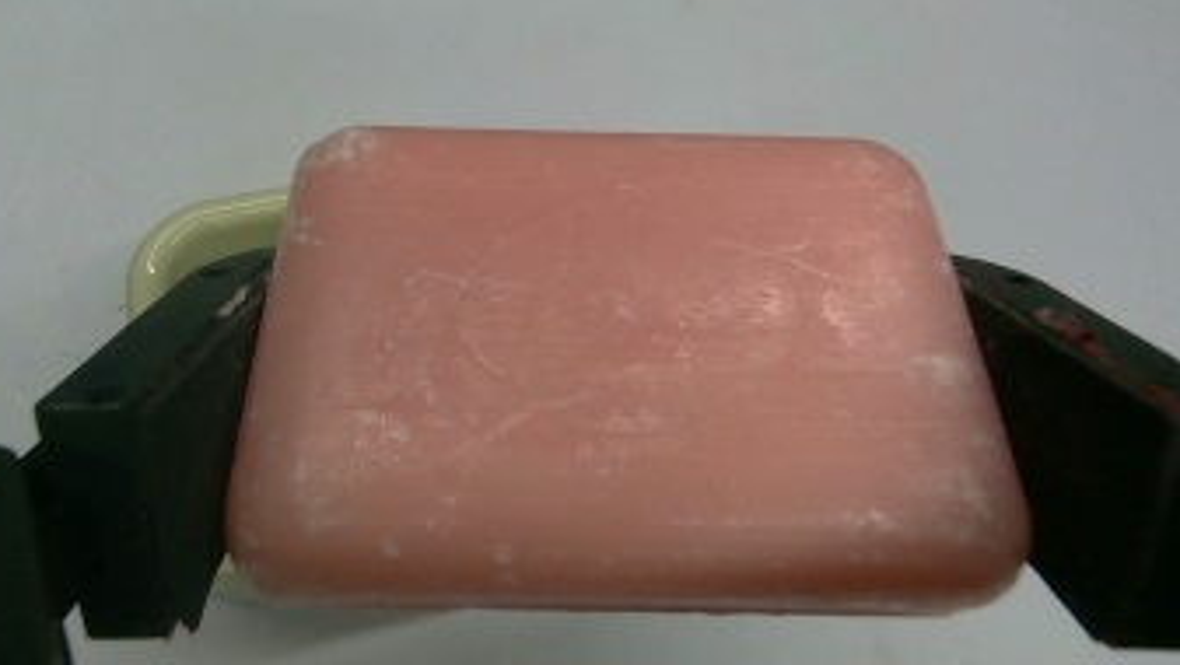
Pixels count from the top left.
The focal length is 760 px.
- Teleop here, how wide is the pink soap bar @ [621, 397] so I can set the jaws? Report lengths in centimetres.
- About 4.8 centimetres.
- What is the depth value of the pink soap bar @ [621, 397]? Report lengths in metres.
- The pink soap bar @ [621, 397] sits about 0.070 metres away.
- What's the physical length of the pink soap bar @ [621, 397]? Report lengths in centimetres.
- 7.1 centimetres or so.
